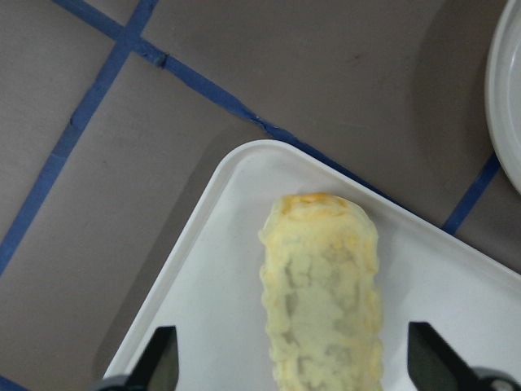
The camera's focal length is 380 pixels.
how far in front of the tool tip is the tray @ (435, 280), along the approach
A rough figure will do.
Close to 9 cm.

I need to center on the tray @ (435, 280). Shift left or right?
Confirmed: right.

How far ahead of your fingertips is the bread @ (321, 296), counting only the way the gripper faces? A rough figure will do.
Still 5 cm.

